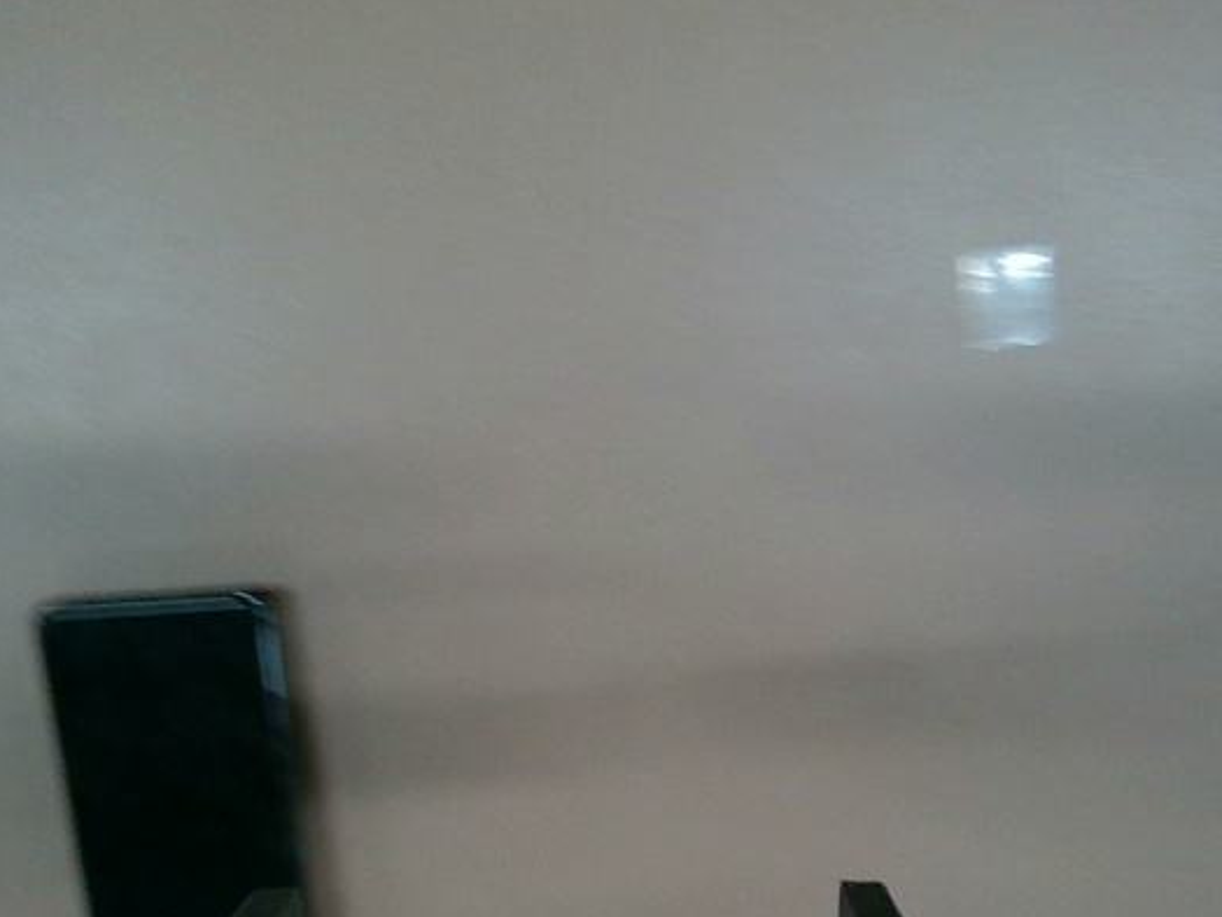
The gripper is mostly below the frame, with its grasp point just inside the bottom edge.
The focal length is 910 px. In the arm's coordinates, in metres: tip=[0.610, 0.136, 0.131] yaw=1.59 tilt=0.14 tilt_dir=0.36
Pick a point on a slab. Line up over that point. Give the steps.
Slab: at (171, 773)
Spot straight below the gripper: (581, 659)
Gap right in the picture ≈ -0.133 m
Gap up in the picture ≈ -0.029 m
Picture right, in the arm's axes = (cos(yaw), sin(yaw)) = (cos(1.59), sin(1.59)) = (-0.019, 1.000)
Picture up, in the arm's axes = (-sin(yaw), cos(yaw)) = (-1.000, -0.019)
Move = gap right × picture right + gap up × picture up = -0.133 × (-0.019, 1.000) + (-0.029) × (-1.000, -0.019) = (0.032, -0.132) m
Goal = tip + move = (0.610, 0.136) + (0.032, -0.132) = (0.642, 0.004) m
Length of the move = √(0.032² + (-0.132)²) = 0.136 m
Lined up to begin with (within 0.02 m)? 0.136 ≥ 0.02, so no
